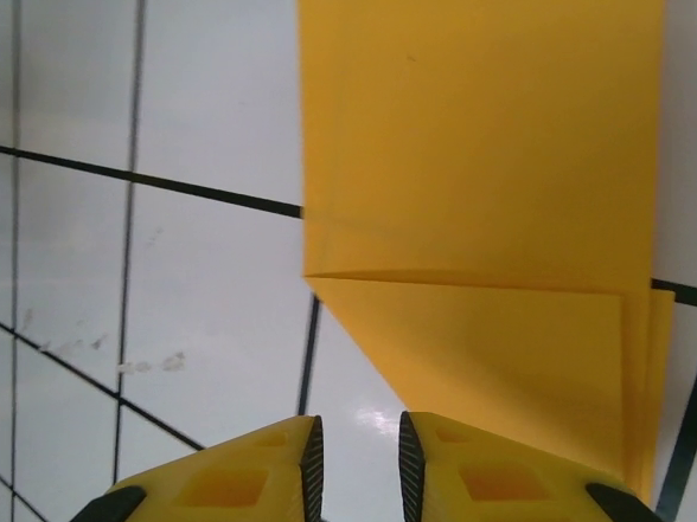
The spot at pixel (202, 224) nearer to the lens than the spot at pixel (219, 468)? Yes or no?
no
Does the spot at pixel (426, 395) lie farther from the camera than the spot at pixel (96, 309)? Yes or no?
no
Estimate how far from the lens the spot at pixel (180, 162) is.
around 0.177 m
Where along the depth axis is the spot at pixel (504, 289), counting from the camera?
around 0.117 m
